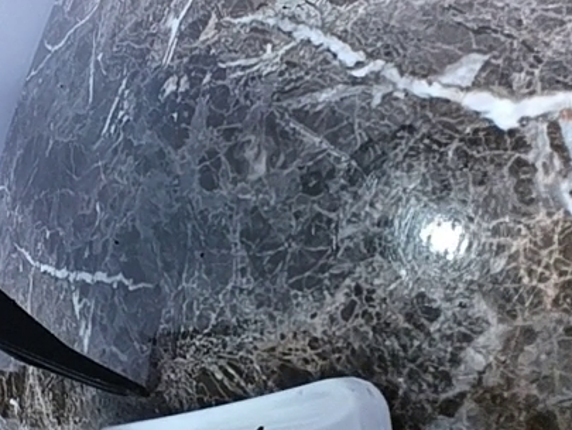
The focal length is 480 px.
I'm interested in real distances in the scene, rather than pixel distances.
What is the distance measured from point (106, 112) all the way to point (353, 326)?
0.233m

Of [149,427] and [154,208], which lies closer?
[149,427]

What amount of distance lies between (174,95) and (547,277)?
18.3 cm

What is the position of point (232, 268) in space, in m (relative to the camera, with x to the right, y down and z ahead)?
(-0.018, 0.018, 0.159)

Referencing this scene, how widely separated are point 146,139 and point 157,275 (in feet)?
0.249

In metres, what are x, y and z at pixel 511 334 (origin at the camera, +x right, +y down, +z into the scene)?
(0.046, 0.024, 0.090)

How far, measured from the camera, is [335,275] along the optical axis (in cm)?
12.7

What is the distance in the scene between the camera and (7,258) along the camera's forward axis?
0.412 metres

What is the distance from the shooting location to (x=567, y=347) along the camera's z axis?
81 mm

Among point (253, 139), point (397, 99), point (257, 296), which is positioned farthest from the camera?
point (253, 139)

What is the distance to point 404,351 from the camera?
10.7 cm

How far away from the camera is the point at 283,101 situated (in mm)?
160

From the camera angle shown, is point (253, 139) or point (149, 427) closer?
point (149, 427)

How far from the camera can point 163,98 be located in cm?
22.9

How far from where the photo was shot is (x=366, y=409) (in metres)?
0.095

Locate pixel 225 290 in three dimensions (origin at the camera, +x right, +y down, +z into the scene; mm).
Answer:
(-20, 25, 159)

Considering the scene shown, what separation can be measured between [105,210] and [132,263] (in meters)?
0.053

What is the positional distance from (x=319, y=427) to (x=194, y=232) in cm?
10.2

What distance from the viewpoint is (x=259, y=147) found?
164 mm

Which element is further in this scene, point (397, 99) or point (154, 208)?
point (154, 208)

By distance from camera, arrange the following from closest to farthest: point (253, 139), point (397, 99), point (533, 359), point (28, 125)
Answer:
point (533, 359) < point (397, 99) < point (253, 139) < point (28, 125)

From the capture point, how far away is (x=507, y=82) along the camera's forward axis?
0.103 meters

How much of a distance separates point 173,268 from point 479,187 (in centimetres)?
12.4
